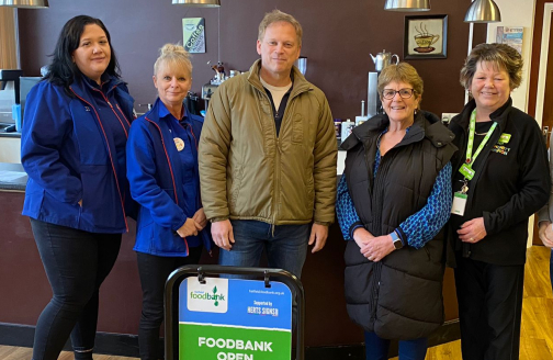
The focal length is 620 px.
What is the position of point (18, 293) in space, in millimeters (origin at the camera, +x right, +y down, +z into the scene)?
(-1343, 592, 3274)

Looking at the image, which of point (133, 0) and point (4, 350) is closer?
point (4, 350)

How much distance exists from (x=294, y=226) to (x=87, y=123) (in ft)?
3.02

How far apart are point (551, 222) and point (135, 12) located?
4843 millimetres

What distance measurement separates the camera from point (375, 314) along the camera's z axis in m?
2.41

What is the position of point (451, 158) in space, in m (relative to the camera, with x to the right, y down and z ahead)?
(0.68, -0.08, 2.41)

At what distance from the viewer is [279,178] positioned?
239 centimetres

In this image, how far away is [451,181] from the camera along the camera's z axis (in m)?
2.39

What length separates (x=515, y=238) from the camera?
2381 mm

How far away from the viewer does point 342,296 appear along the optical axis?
120 inches

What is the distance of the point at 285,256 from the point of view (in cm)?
255

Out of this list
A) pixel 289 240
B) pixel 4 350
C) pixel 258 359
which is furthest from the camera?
pixel 4 350

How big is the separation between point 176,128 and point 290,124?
50 centimetres

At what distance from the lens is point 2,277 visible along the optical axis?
3.28 meters

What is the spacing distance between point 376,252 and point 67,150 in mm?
1292

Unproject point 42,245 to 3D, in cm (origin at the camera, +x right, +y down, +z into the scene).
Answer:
(-96, 27, 257)

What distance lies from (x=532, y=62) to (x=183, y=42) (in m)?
3.23

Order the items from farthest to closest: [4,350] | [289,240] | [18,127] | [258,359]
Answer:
[18,127] → [4,350] → [289,240] → [258,359]

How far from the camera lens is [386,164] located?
2.37 m

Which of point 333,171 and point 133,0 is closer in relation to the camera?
point 333,171

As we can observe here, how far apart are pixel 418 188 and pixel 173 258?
106cm

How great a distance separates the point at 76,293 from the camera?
8.59 ft

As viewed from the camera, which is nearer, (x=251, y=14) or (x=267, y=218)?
(x=267, y=218)
